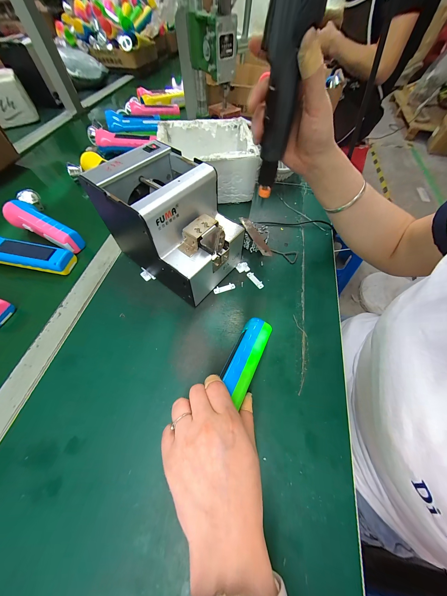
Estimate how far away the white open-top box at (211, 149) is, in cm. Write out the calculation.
Edges: (157, 139), (252, 139)
Physical size ≈ 21.0 cm
Size in the image = 252 − 157 = 95 px
Focal length ≈ 200 px
Depth = focal length × physical size ÷ size in the image = 200 × 21.0 ÷ 95 = 44.2 cm
